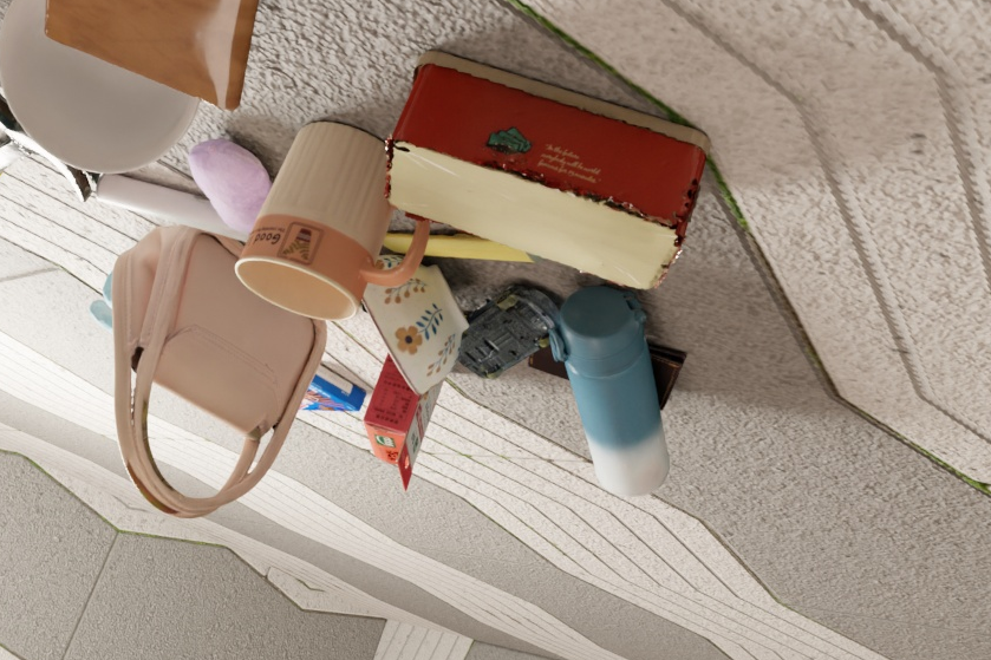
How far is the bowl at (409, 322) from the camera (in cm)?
83.6
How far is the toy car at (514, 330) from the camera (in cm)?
86.1
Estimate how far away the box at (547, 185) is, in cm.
60.6
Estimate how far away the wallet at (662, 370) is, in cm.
89.0
